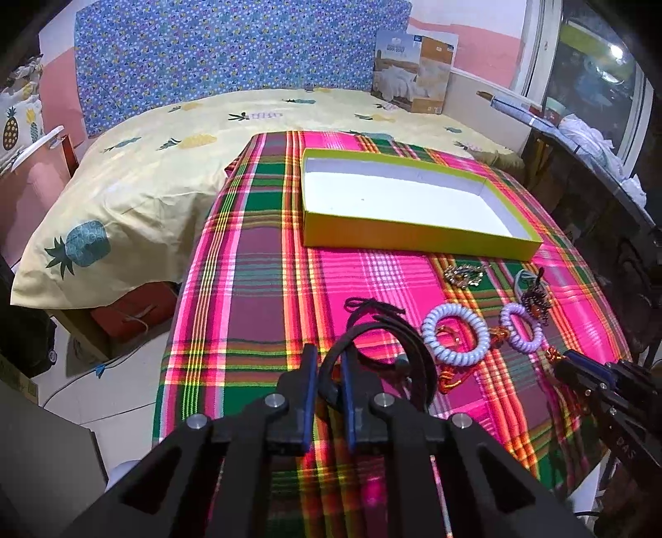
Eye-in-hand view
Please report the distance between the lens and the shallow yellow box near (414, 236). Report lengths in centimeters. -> 20.5 cm
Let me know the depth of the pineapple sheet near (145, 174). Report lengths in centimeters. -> 40.4 cm
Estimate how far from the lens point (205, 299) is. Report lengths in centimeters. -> 16.2 cm
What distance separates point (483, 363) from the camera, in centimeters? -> 15.4 cm
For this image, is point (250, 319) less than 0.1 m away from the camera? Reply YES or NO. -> NO
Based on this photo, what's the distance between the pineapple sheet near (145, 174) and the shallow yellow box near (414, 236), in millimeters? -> 540 mm
